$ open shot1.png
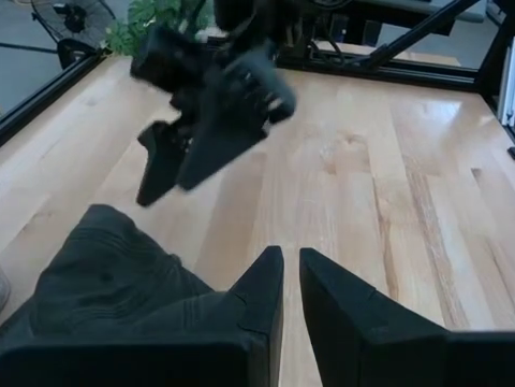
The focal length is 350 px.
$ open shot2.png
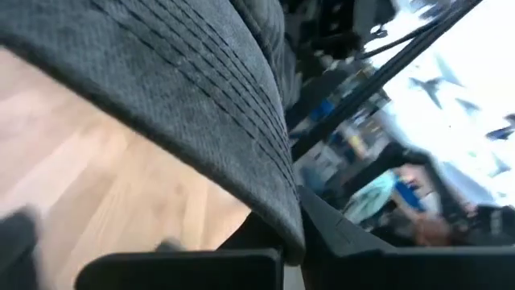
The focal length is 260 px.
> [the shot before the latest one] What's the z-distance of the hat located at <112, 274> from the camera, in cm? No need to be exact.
30
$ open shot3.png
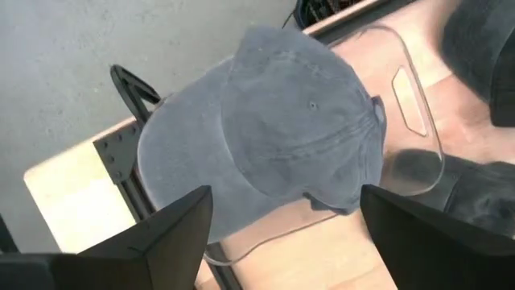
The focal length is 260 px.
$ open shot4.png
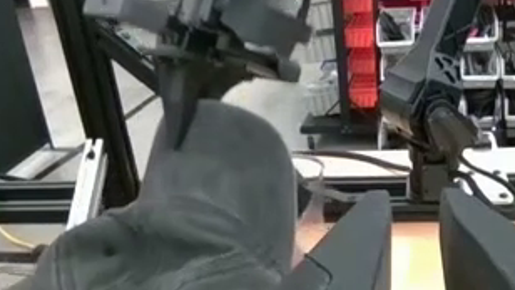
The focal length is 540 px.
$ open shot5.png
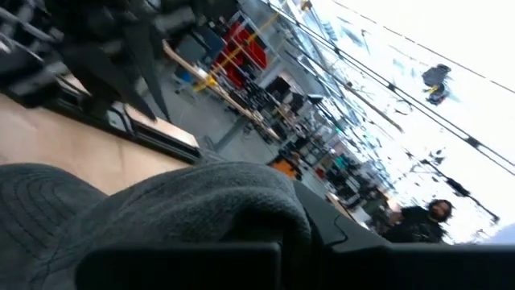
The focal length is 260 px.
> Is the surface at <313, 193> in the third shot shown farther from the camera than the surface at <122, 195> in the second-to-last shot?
No.
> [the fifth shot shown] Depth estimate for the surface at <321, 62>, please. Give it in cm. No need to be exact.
496
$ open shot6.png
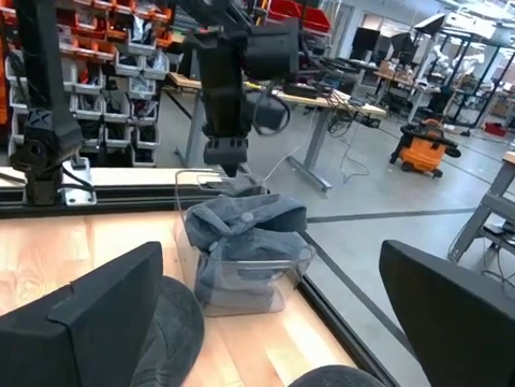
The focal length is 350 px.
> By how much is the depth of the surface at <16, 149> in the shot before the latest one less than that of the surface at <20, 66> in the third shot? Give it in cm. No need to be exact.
78
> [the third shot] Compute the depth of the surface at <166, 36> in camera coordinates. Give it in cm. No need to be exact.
117
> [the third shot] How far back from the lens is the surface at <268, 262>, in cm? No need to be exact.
35
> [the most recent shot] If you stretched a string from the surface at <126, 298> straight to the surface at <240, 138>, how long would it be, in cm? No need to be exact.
39
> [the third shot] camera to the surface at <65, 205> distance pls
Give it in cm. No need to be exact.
34
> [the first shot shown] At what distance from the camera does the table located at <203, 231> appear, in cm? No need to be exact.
37
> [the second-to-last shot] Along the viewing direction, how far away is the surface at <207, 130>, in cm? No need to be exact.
383
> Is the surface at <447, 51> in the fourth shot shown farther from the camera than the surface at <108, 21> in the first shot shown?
No.
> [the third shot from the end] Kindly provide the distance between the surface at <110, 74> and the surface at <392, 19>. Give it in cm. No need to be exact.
182
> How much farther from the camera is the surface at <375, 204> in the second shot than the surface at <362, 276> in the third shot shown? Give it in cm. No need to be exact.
195
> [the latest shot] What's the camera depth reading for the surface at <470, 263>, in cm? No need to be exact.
258
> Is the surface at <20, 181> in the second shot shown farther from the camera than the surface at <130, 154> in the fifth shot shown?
No.
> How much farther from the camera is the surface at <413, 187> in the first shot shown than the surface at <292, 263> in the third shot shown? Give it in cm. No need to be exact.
10
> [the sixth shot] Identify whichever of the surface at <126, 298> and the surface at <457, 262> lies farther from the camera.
surface at <457, 262>
